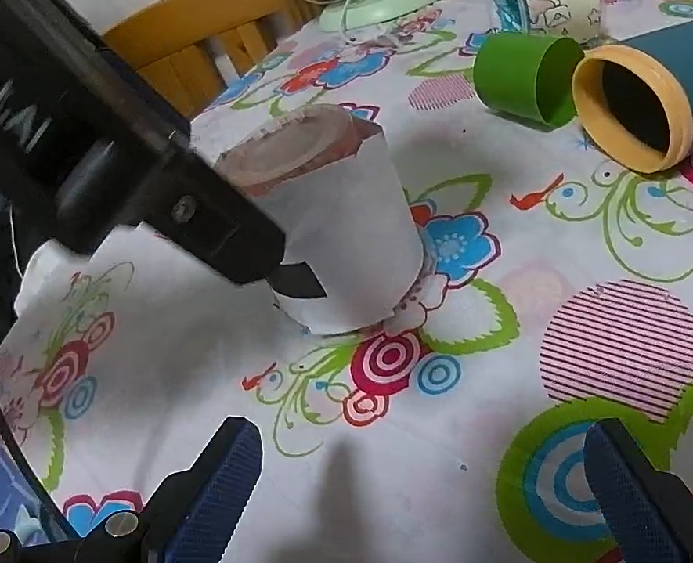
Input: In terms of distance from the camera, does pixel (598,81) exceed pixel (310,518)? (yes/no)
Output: Yes.
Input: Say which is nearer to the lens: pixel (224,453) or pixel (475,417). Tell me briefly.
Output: Looks like pixel (224,453).
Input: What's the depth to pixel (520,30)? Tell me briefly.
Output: Roughly 13.0 inches.
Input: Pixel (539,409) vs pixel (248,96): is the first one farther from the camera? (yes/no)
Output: No.
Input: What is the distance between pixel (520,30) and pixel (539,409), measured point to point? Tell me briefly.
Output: About 12.5 inches.
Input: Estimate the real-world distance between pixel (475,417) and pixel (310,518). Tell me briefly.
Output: Close to 2.5 inches.
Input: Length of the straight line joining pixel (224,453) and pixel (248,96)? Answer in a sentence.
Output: It's about 17.5 inches.
